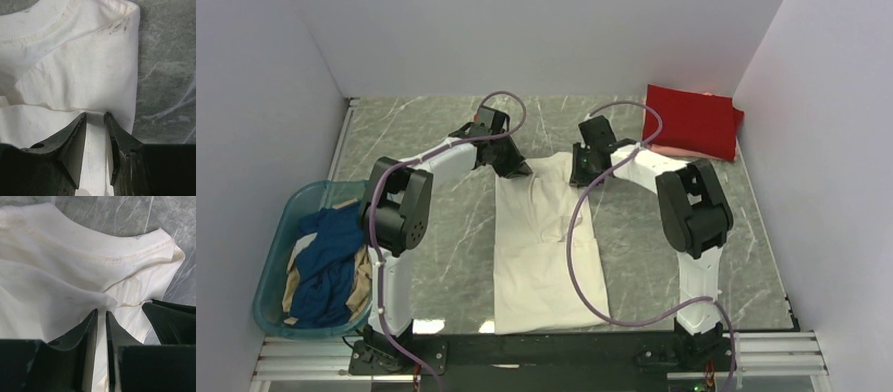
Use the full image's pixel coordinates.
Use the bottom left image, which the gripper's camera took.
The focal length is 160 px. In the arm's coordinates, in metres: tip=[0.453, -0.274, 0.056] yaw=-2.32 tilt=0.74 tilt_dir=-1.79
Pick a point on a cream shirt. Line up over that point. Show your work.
Cream shirt: at (51, 277)
Spot straight below the gripper: (87, 302)
Gap right in the image ≈ -0.031 m
Gap up in the image ≈ 0.035 m
Image right, in the arm's axes = (cos(yaw), sin(yaw)) = (cos(-2.32), sin(-2.32)) = (-0.681, -0.732)
Image up, in the arm's axes = (-sin(yaw), cos(yaw)) = (0.732, -0.681)
Move = gap right × image right + gap up × image up = -0.031 × (-0.681, -0.732) + 0.035 × (0.732, -0.681) = (0.047, -0.001) m
Goal = tip + move = (0.453, -0.274) + (0.047, -0.001) = (0.500, -0.275) m
Length of the move = √(0.047² + (-0.001)²) = 0.047 m
Already lined up (within 0.02 m)? 0.047 ≥ 0.02, so no
